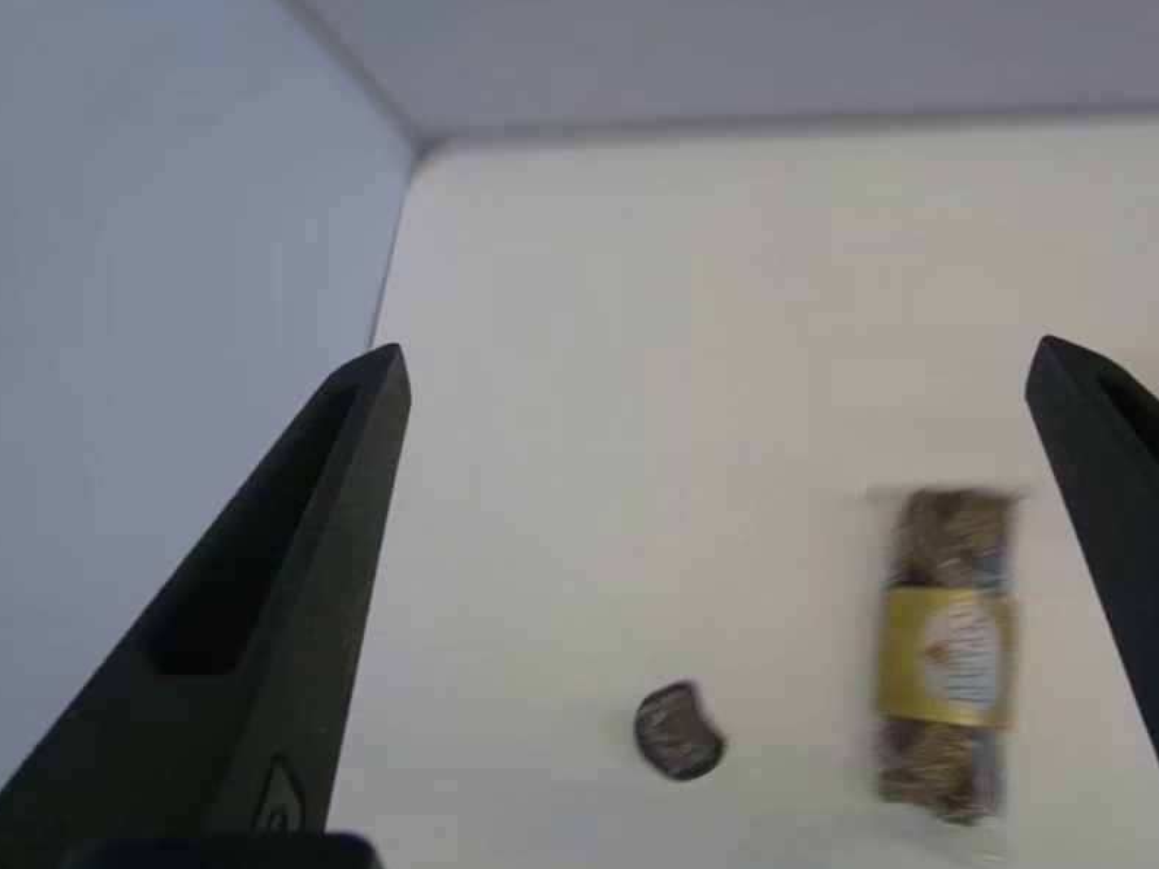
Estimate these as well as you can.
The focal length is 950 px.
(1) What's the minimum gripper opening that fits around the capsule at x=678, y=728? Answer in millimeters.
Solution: Roughly 30 mm
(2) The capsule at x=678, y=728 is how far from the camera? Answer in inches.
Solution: Roughly 14.0 in
